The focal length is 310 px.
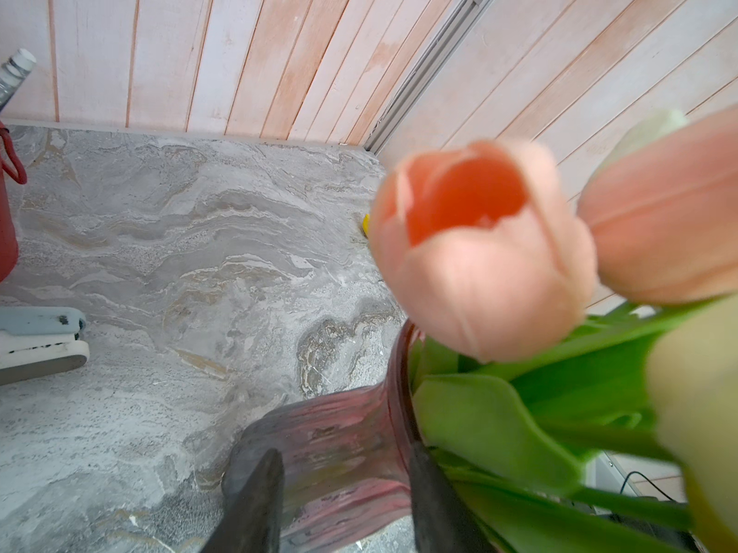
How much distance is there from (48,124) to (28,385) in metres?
0.264

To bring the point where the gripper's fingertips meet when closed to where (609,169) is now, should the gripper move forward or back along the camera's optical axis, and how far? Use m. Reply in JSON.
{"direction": "back", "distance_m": 0.036}

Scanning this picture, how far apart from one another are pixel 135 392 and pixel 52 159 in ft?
0.783

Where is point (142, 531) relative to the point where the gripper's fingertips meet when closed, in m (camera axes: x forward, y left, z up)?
(0.102, 0.147, -0.110)

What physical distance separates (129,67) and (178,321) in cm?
27.1

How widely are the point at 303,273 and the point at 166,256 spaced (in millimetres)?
161

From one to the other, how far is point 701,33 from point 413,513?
2.437ft

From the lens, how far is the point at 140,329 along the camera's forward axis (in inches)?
10.17

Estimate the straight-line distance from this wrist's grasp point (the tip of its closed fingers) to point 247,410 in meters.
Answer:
0.222

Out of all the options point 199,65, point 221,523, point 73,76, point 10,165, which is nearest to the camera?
point 221,523

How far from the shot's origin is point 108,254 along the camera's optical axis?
273 mm

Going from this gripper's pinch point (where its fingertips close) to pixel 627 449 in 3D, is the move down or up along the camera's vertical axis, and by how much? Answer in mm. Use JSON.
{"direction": "up", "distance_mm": 24}

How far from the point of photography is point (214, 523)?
0.221m

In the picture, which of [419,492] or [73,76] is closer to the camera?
[419,492]

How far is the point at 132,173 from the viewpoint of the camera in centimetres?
33.2

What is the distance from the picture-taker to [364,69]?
1.895 ft

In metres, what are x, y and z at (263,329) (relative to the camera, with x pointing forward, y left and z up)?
(0.332, 0.118, -0.055)

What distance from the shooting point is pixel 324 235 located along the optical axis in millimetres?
481

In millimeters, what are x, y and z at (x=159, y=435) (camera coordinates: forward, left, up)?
(228, 164, -116)

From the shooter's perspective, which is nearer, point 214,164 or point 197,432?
point 197,432

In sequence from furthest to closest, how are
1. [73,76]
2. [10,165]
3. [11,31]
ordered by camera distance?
[73,76]
[11,31]
[10,165]

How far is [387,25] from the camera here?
1.744 feet

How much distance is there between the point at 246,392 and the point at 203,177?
10.57 inches

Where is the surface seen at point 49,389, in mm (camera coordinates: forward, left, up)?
(202, 228, -75)

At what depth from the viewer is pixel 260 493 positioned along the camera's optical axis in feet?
0.234

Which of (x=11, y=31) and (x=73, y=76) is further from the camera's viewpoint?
(x=73, y=76)

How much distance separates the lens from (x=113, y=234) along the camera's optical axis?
0.285 m
